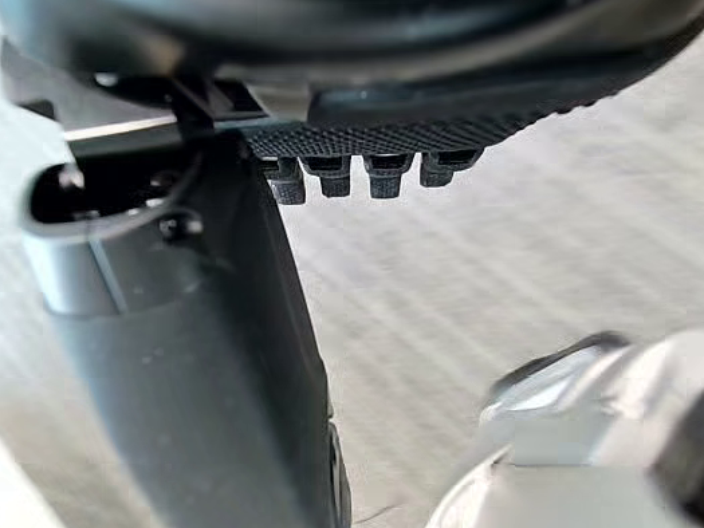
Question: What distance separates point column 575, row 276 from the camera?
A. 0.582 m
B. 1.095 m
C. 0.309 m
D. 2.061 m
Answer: A. 0.582 m

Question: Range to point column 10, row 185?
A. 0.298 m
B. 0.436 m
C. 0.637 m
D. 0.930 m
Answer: D. 0.930 m

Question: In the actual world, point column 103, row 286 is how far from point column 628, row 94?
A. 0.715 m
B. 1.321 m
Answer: A. 0.715 m

